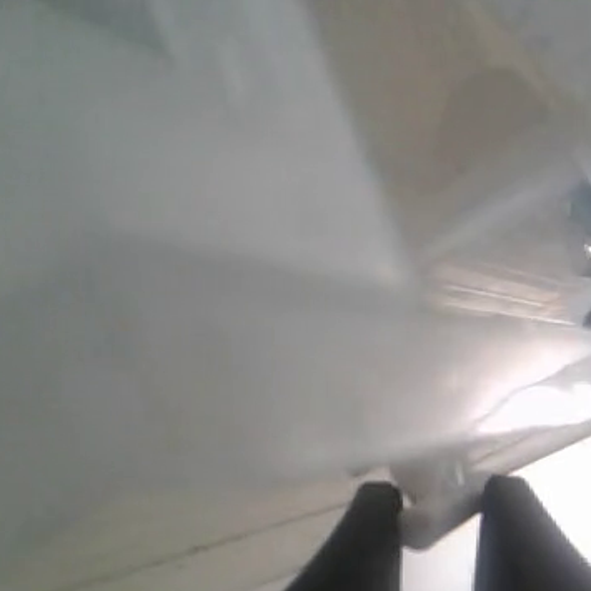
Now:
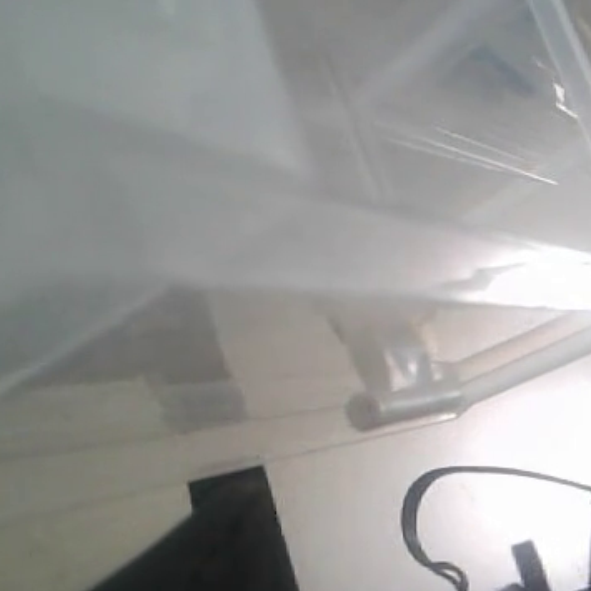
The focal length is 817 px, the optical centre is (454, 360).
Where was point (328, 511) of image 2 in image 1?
out of view
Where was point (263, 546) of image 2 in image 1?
on the gripper
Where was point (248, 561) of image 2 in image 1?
on the gripper
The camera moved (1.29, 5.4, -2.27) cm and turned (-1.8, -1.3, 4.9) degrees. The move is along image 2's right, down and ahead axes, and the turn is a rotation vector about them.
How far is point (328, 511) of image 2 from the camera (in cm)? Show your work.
In image 1: out of view, so can't triangulate
Depth by eye ~ 37.8 cm
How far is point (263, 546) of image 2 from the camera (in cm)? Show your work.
In image 1: it moves with the camera, so can't triangulate
Depth by eye ~ 11.2 cm
